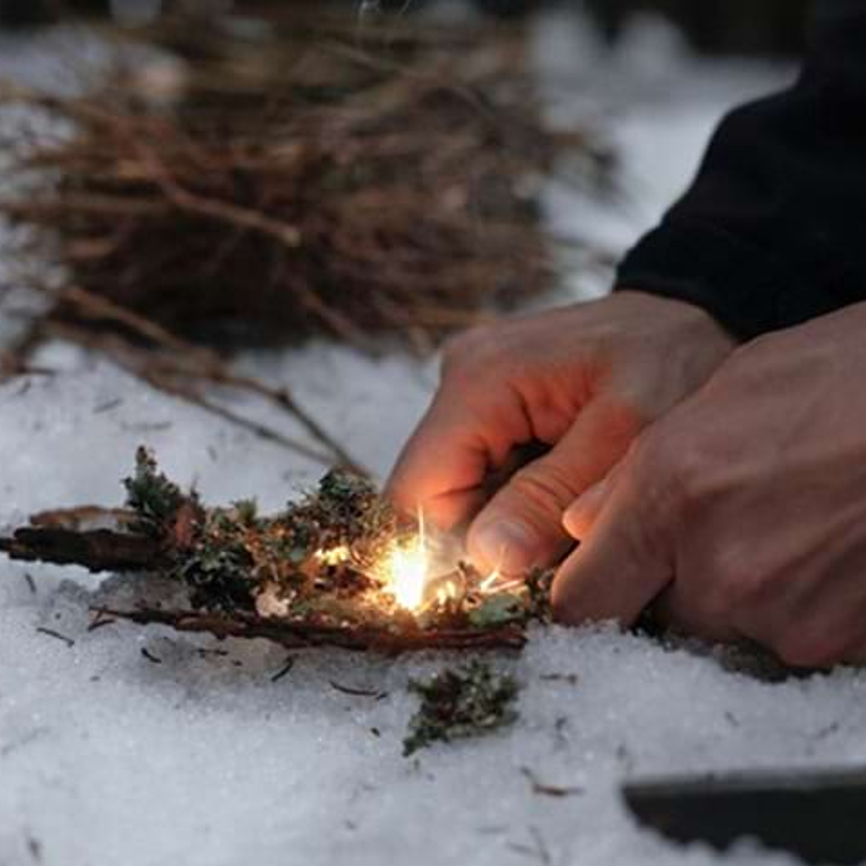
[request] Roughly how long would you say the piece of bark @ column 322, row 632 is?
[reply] 4.4 in
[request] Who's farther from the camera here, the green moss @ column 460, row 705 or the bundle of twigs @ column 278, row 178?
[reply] The bundle of twigs
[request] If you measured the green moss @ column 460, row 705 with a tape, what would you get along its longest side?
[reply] 1.2 in
